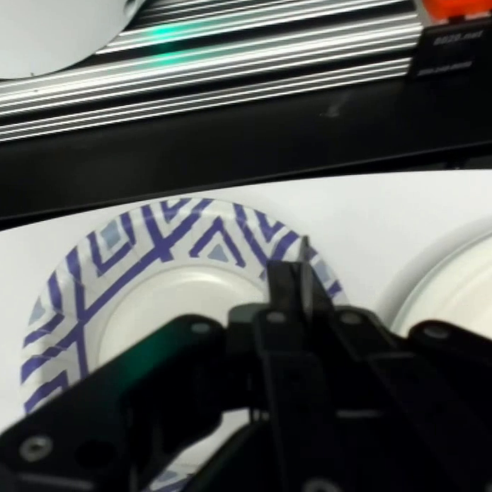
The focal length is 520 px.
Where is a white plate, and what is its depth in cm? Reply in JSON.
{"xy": [169, 264], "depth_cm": 27.3}
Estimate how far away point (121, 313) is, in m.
0.27
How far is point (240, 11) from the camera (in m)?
0.31
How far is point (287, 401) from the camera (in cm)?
9.1
